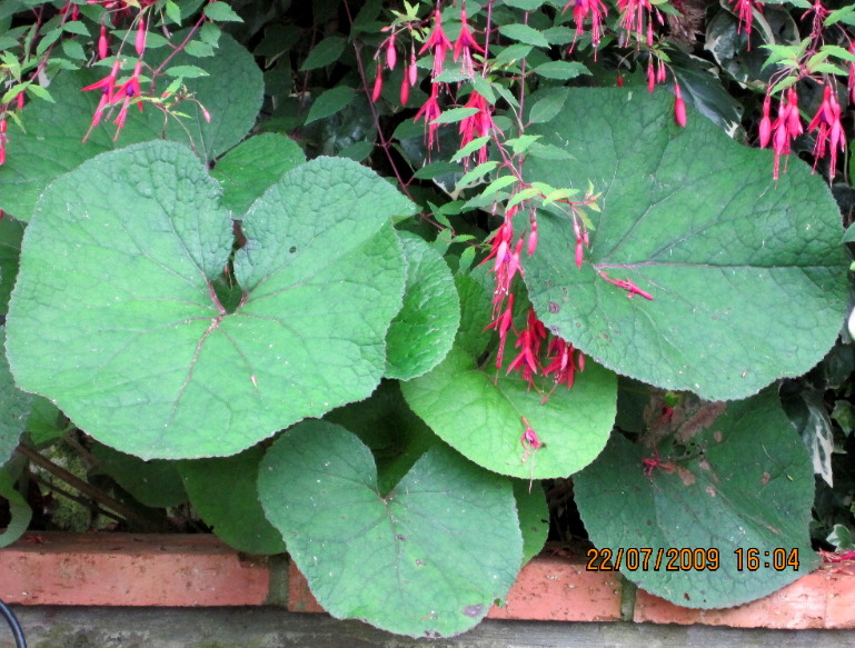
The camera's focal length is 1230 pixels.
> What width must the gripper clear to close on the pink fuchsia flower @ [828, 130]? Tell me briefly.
Roughly 19 mm.
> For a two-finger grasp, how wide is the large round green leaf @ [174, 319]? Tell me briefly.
Approximately 225 mm.
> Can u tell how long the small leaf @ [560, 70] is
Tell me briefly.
Looks like 35 mm.
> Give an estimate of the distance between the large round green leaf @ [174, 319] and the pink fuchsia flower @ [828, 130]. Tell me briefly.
About 406 mm apart.
